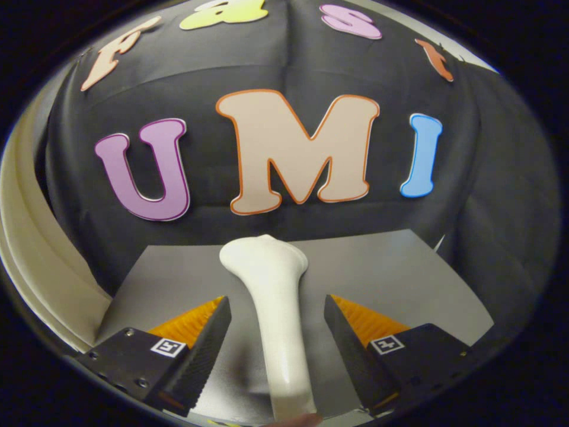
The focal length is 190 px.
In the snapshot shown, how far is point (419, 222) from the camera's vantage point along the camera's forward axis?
1.864ft

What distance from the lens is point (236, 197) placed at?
453mm

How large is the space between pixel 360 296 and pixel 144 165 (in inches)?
22.22

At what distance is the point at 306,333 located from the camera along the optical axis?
193 millimetres

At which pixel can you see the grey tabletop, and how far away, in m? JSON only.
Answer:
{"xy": [391, 266], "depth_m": 0.299}

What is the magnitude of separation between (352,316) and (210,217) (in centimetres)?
44.6

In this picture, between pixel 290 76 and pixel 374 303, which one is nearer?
pixel 374 303

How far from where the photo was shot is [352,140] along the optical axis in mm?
406

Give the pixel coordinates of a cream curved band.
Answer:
(32, 238)

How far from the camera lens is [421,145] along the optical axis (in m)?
0.42

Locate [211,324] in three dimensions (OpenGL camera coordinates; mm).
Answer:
(-46, -81, -95)

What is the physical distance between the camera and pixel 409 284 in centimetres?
25.0

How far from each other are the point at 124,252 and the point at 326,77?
2.913 ft

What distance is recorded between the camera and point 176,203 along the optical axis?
0.44 metres

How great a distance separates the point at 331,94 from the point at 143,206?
59.2 centimetres

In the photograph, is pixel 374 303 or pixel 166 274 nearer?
pixel 374 303

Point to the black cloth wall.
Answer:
(492, 196)

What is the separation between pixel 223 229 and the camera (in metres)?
0.49

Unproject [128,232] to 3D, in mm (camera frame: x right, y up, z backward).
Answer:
(-516, -70, -468)

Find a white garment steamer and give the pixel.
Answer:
(273, 279)

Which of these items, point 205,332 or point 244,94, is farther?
point 244,94
